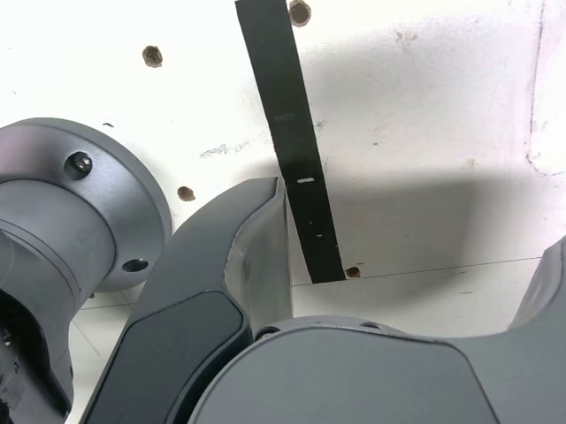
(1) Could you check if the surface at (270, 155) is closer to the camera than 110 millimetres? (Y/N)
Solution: N.
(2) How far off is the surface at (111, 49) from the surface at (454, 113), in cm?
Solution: 15.0 centimetres.
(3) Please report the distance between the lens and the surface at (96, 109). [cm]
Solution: 16.1 centimetres.
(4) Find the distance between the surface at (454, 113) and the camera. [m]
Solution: 0.148 metres.
